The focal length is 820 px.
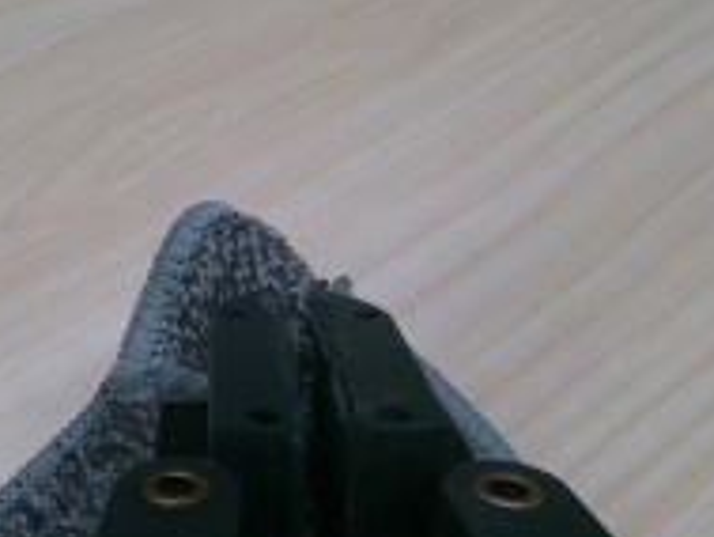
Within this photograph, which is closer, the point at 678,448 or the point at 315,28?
the point at 678,448

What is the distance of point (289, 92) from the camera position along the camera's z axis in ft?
0.727

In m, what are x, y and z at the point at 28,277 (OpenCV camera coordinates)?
(-0.076, 0.002, 0.180)

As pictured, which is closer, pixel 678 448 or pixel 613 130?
pixel 678 448

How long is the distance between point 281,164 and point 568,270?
0.072 meters

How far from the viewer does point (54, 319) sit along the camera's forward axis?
0.174 m

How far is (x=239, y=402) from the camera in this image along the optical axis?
81 mm

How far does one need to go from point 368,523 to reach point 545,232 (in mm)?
133

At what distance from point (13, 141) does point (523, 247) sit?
130 mm

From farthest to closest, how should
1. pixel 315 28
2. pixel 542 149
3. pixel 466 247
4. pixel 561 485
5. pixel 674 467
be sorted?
pixel 315 28 > pixel 542 149 > pixel 466 247 > pixel 674 467 > pixel 561 485

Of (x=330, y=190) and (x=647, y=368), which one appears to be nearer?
(x=647, y=368)

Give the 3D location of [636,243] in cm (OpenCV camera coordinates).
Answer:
(6.3, -0.5, 20.1)

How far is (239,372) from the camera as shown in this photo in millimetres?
86

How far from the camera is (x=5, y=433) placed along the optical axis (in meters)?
0.158

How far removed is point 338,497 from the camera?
82mm

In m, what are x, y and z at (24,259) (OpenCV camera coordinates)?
(-0.078, -0.003, 0.183)

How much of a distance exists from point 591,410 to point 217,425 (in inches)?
4.55

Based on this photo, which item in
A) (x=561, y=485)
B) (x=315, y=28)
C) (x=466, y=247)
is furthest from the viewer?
(x=315, y=28)

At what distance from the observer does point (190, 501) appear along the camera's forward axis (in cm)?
6.8

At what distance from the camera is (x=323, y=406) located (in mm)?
92

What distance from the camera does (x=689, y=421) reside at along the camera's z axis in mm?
175

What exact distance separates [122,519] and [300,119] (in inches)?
6.42
